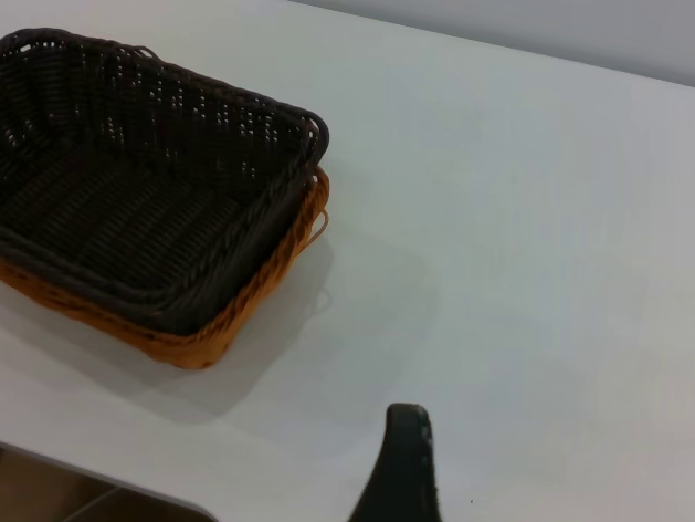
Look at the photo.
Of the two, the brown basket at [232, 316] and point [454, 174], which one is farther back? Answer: Point [454, 174] lies farther out.
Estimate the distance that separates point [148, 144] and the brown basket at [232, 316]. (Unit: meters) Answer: approx 0.219 m
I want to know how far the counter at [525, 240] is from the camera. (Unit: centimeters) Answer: The camera is 59.6 cm from the counter at [525, 240].
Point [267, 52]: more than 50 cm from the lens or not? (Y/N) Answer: Y
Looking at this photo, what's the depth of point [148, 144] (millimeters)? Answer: I'd estimate 585 mm.
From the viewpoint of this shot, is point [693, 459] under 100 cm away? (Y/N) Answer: Y
